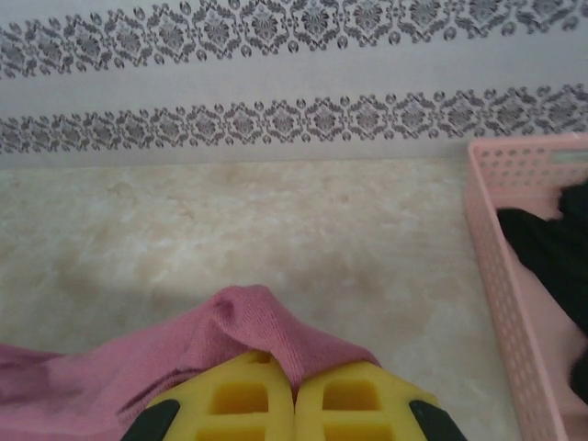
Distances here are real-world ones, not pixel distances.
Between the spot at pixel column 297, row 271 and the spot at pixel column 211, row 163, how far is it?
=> 26.4 cm
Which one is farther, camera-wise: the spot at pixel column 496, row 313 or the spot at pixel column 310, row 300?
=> the spot at pixel column 310, row 300
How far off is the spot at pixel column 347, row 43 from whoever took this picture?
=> 42.2 cm
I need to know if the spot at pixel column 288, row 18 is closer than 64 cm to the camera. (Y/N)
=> Y
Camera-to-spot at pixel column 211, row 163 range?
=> 59.4 cm
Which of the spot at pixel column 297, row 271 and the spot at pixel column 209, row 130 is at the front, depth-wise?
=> the spot at pixel column 297, row 271
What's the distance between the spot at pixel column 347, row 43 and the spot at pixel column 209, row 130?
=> 23.7 cm
